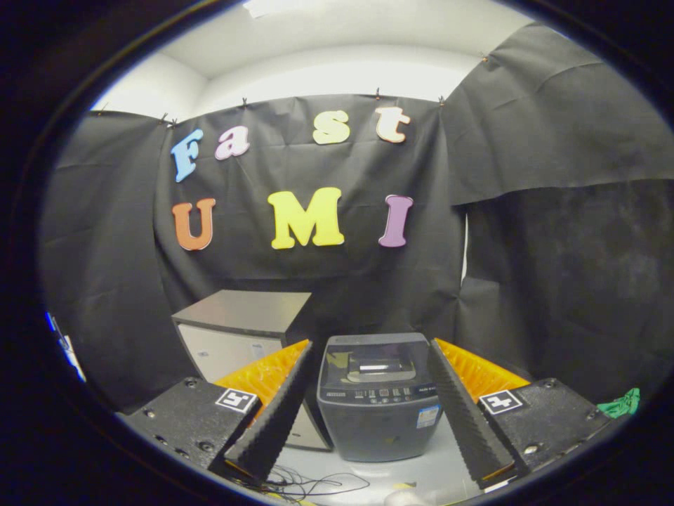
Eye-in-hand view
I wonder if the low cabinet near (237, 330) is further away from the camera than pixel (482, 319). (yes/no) no
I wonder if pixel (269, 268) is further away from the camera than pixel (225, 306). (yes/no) yes
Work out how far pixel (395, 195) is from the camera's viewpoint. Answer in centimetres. 107.1
